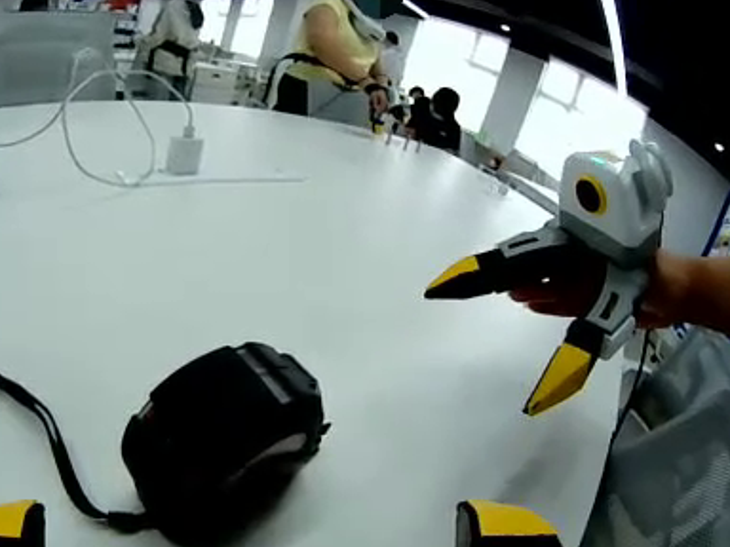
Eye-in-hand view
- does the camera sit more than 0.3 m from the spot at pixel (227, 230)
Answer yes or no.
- Yes.
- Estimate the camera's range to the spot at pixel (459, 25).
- 5.11 m.
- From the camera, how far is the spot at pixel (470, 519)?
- 0.10 m.
